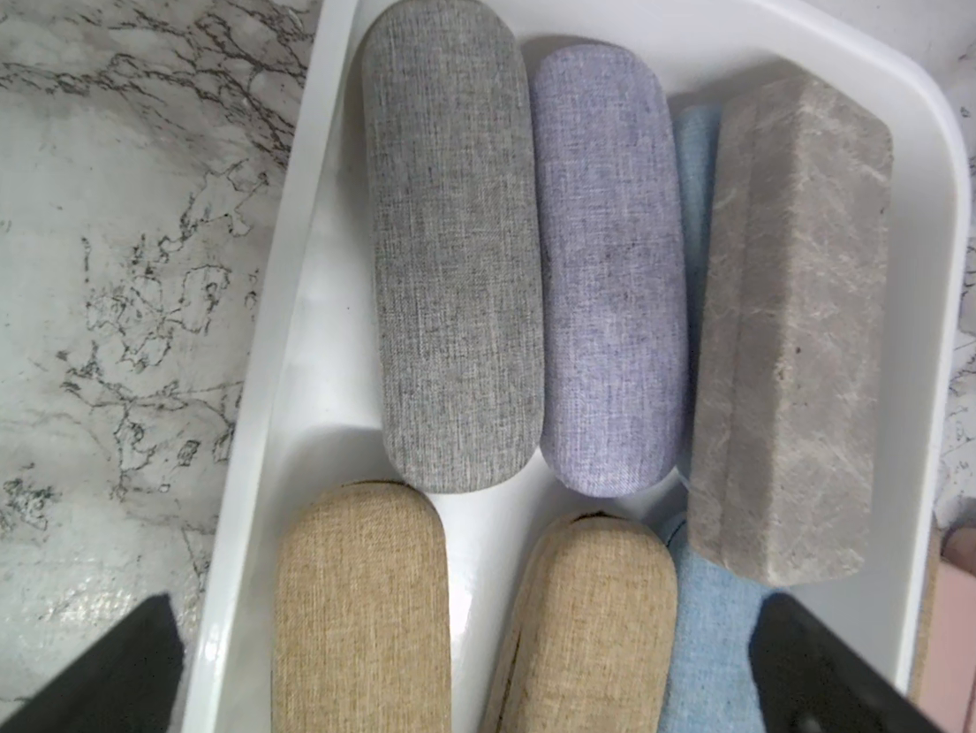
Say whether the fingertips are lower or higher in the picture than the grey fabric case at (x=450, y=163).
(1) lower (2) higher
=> 1
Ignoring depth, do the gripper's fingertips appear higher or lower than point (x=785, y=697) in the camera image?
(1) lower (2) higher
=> 2
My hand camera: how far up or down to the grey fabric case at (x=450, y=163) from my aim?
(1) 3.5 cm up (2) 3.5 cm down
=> 1
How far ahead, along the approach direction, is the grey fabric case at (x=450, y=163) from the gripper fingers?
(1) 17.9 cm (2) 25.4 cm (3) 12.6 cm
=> 3
